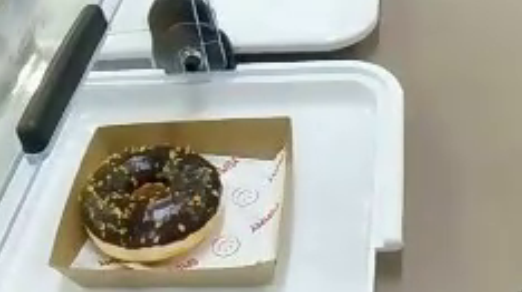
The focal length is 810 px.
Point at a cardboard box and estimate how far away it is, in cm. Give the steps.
Position in the image: (255, 139)
Opposite edges: (65, 203), (291, 203)
Size in pixels = 291 - 65 = 226 px
Actual size ≈ 14.8 cm
Depth = focal length · actual size / size in pixels = 810 · 14.8 / 226 = 53.0 cm
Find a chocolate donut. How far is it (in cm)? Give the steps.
Position in the image: (150, 203)
Opposite edges: (81, 205), (219, 205)
Size in pixels = 219 - 81 = 138 px
Actual size ≈ 8.9 cm
Depth = focal length · actual size / size in pixels = 810 · 8.9 / 138 = 52.2 cm
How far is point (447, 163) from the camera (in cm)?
54.1
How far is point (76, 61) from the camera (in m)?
0.350
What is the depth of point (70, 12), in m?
0.430
